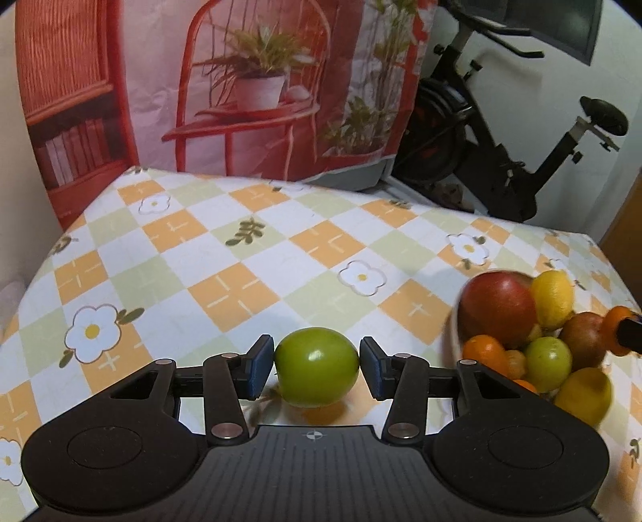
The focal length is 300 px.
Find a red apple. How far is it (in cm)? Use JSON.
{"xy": [498, 309], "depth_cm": 18.9}
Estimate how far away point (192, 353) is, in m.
0.193
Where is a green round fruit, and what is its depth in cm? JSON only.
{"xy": [316, 371], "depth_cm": 14.1}
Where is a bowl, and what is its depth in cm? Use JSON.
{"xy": [455, 325], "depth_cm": 20.7}
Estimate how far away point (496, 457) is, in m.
0.044
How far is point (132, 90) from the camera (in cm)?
41.2
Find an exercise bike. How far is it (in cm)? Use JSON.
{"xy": [501, 160], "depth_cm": 88.5}
